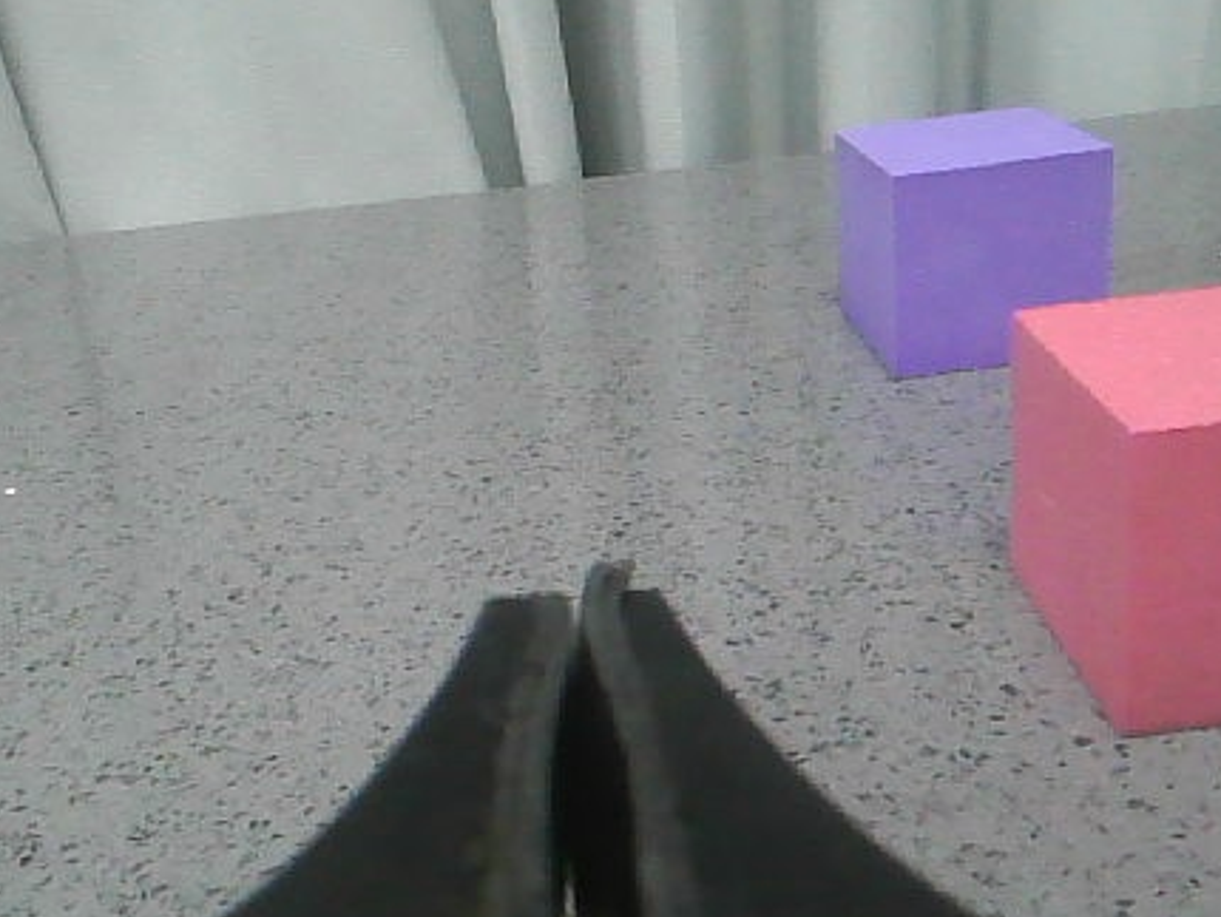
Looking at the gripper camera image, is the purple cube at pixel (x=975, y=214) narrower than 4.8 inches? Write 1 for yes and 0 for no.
1
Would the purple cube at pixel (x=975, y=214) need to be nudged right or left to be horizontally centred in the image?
Left.
